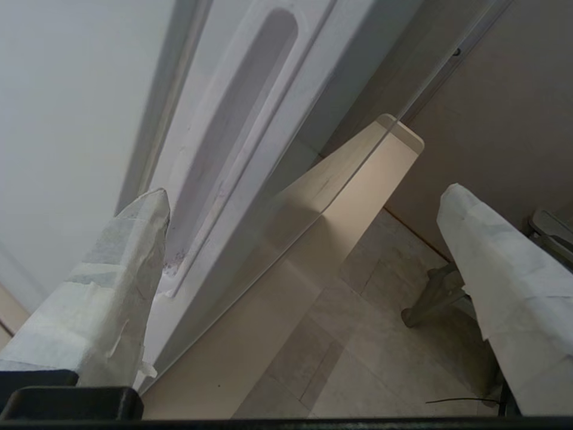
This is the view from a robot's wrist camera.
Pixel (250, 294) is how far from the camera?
43.3 centimetres
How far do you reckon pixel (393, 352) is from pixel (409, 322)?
16.0 centimetres
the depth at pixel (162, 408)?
30.9 centimetres
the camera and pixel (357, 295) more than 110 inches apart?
no
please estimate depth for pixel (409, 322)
160.6 centimetres
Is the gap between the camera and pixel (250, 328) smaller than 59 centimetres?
yes
